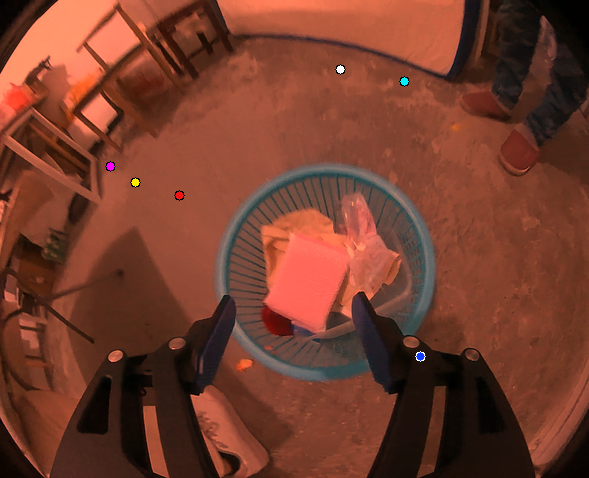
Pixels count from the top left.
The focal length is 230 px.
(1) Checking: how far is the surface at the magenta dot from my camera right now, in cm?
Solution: 89.9 cm.
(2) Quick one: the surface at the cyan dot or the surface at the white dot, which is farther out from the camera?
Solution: The surface at the white dot.
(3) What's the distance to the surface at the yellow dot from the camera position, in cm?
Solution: 74.1 cm.
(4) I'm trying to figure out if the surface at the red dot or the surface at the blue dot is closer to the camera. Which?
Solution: The surface at the blue dot.
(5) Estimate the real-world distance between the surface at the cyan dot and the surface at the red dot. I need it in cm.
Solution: 83.7 cm.
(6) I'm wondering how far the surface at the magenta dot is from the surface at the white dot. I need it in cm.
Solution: 123.3 cm.
